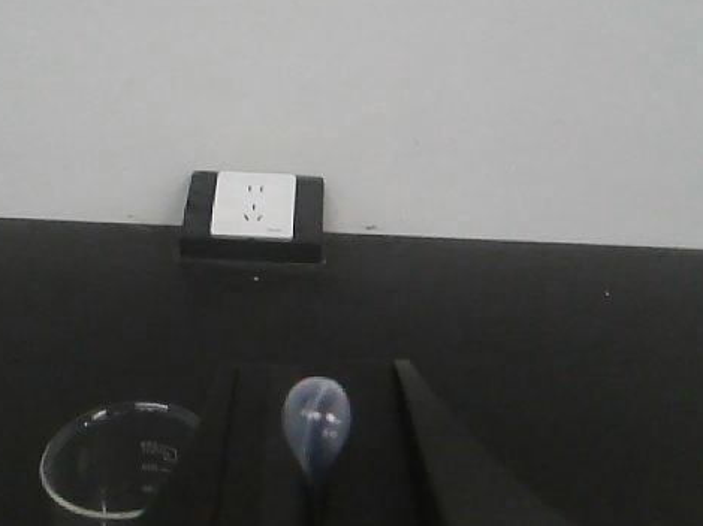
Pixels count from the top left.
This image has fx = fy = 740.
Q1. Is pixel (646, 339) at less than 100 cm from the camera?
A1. yes

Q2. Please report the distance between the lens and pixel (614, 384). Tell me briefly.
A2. From where the picture was taken, pixel (614, 384) is about 59.3 cm away.

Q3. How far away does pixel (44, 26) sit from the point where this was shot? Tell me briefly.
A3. Seen from the camera, pixel (44, 26) lies at a depth of 73.5 cm.

